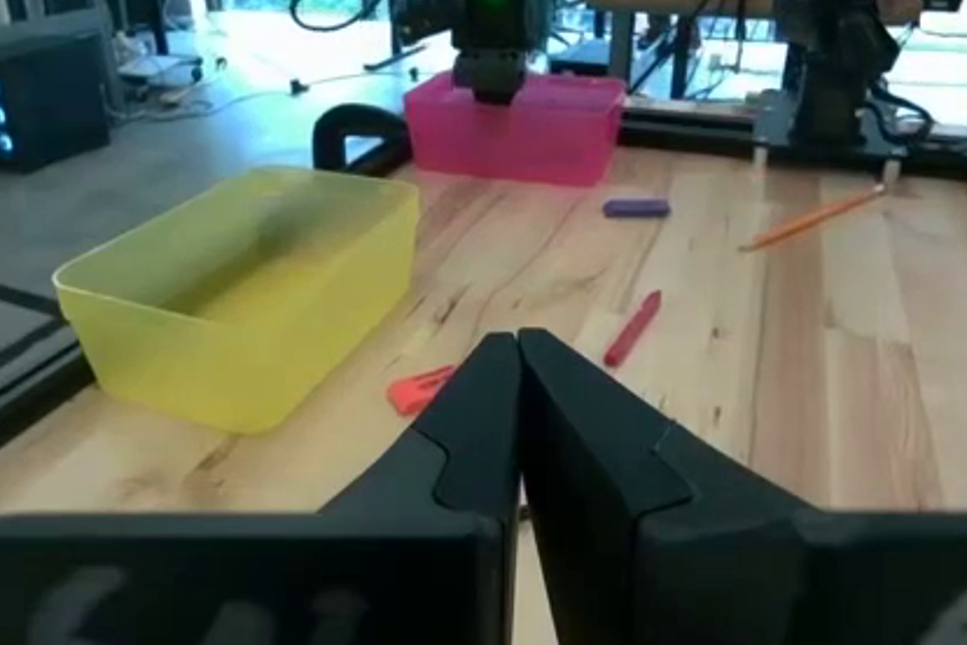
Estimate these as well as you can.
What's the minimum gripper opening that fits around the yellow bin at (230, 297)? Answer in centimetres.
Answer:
Roughly 19.3cm.
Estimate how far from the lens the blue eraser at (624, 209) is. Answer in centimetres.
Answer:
That's 59.2cm.
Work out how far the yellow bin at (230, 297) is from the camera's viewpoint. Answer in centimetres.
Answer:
Depth: 47.5cm.
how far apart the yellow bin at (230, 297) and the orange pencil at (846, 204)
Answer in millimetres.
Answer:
475mm or so.
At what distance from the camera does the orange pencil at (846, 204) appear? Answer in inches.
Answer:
Roughly 23.5in from the viewpoint.
